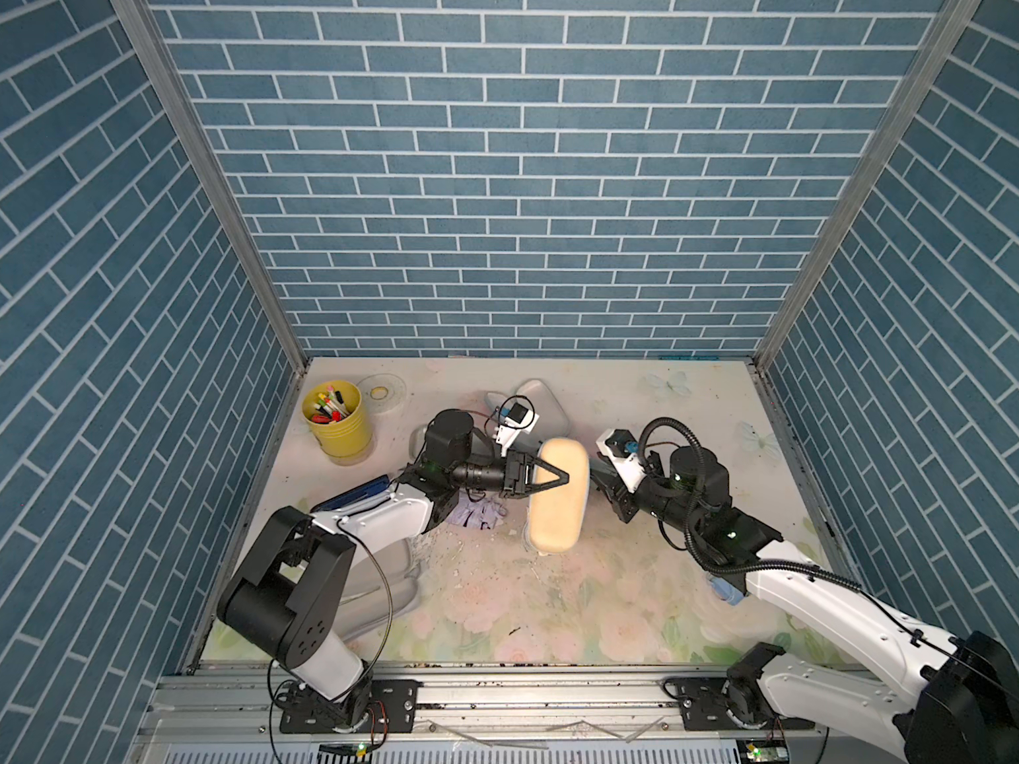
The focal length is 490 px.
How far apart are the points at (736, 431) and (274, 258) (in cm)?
109.3
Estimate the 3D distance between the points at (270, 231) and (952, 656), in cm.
119.9
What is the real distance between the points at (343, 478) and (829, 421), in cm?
103.0
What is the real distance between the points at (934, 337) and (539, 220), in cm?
70.3
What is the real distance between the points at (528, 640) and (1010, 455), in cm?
74.1
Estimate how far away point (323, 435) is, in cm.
94.3
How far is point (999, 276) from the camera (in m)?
0.666
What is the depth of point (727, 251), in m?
1.039
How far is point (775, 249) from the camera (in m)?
1.037
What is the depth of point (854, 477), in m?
0.943
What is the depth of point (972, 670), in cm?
41.9
